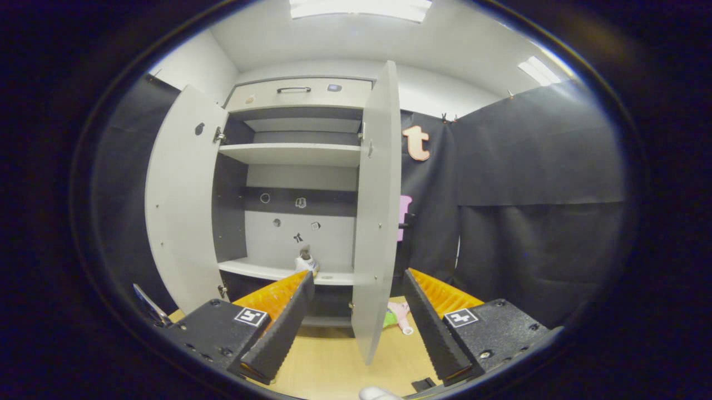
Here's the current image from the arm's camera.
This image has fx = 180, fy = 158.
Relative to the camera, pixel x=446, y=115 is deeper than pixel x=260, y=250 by 39.0 cm.
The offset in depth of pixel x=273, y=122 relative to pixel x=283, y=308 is 49.7 cm.
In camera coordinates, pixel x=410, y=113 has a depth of 107.5 cm.
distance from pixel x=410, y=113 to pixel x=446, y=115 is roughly 32.7 cm
